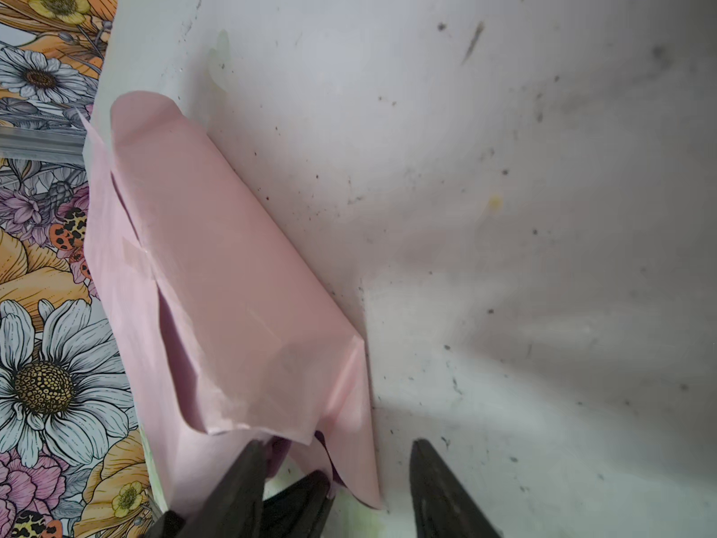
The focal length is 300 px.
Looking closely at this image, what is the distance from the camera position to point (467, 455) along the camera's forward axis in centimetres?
12.5

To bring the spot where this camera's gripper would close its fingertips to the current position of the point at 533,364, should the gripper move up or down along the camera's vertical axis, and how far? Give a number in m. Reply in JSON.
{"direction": "up", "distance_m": 0.024}

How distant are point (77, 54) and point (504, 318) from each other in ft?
2.129

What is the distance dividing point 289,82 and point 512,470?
19.9 centimetres

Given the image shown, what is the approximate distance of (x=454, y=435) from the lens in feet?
0.421

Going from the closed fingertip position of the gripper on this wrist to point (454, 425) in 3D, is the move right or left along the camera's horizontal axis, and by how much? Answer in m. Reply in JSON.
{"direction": "right", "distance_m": 0.048}

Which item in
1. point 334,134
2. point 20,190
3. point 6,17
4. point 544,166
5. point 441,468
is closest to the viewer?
point 441,468

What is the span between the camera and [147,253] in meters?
0.118

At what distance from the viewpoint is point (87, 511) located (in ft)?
1.813

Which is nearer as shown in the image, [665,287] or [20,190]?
[665,287]

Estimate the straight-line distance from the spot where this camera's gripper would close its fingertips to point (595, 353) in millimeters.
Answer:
85

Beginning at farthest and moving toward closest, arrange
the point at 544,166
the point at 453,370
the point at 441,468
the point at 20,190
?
the point at 20,190 → the point at 453,370 → the point at 544,166 → the point at 441,468

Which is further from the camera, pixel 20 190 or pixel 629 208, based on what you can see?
pixel 20 190

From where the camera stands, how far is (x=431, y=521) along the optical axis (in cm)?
7.2

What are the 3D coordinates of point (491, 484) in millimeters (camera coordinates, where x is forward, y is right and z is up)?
(120, 53, -81)

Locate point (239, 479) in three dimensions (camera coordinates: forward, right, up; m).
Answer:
(0.069, -0.029, -0.048)

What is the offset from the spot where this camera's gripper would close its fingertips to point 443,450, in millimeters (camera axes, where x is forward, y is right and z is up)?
(41, 45, -20)

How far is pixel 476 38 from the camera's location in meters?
0.107

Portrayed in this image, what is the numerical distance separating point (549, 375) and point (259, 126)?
0.193 metres

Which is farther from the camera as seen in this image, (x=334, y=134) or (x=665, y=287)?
(x=334, y=134)

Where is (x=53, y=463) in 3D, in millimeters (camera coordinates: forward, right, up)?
(529, -600, -355)

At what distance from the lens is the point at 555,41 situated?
9.5cm

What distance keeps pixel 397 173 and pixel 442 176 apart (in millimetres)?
21

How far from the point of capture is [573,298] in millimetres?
98

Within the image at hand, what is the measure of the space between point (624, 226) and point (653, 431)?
0.179 ft

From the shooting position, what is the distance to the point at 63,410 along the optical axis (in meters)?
0.551
